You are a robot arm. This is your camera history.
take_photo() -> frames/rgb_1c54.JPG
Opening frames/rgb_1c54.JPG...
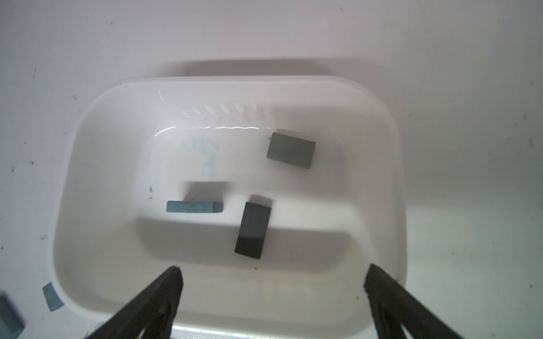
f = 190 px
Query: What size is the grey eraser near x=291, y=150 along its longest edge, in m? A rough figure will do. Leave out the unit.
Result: 0.04
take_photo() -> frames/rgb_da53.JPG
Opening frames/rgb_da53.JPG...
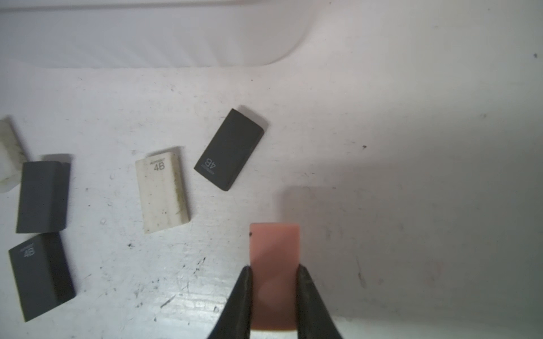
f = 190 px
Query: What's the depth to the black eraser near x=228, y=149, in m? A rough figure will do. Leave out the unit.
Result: 0.12
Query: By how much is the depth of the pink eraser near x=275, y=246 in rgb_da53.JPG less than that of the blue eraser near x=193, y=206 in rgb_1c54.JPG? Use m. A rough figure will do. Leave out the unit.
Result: 0.08
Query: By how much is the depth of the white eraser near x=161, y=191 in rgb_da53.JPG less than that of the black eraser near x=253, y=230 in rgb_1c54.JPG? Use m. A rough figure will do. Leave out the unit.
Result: 0.06
